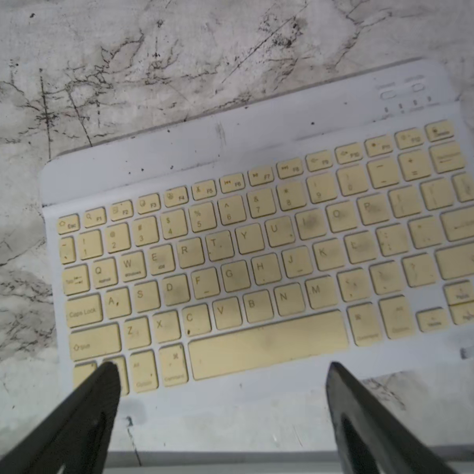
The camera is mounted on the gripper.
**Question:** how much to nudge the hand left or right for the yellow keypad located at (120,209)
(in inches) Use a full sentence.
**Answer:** To be in line with the yellow keypad located at (120,209), the fingertips should slide 2.5 in to the left.

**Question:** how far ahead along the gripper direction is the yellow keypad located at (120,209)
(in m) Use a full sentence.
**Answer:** The approach-axis offset between the TCP and the yellow keypad located at (120,209) is 0.086 m.

